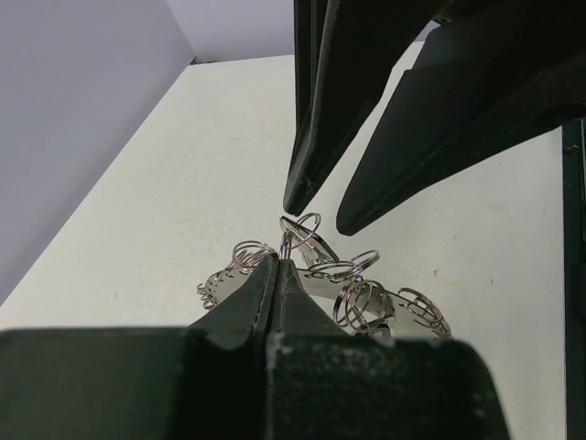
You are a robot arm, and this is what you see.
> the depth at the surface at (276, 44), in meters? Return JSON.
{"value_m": 0.753}
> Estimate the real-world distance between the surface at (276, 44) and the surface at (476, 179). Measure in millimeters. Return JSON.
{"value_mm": 534}
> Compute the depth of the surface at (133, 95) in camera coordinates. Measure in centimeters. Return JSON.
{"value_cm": 72.3}
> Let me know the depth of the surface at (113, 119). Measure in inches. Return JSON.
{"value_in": 27.2}
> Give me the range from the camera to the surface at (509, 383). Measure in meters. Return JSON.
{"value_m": 0.287}
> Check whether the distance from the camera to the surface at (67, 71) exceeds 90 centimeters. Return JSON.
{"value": false}
